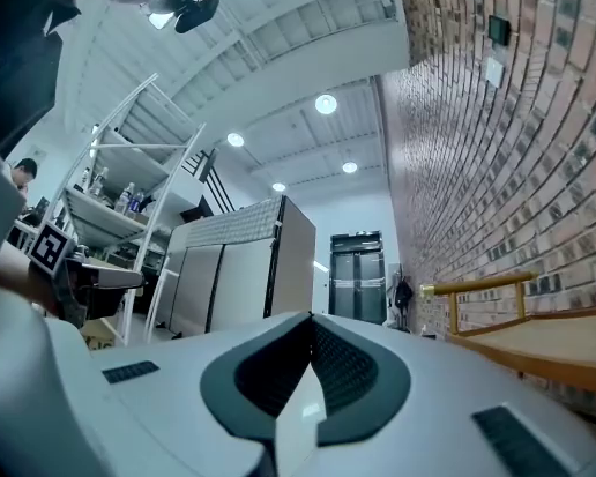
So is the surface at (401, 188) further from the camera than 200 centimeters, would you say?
Yes

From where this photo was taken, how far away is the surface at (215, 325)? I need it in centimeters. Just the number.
177.5

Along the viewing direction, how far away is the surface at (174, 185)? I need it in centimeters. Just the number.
317.7

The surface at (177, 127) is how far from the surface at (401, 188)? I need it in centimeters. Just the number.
361.6

